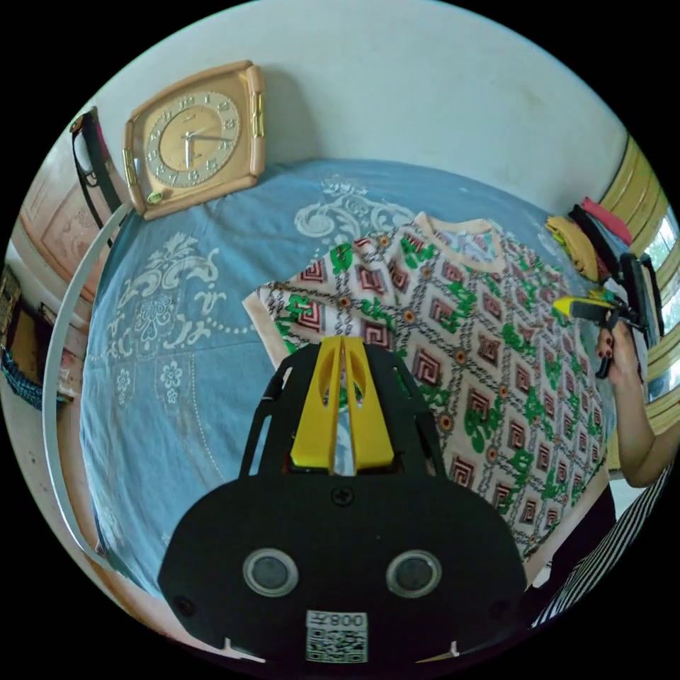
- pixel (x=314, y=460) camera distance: 61 mm
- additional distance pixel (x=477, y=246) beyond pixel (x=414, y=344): 80 mm
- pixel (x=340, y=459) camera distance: 187 mm
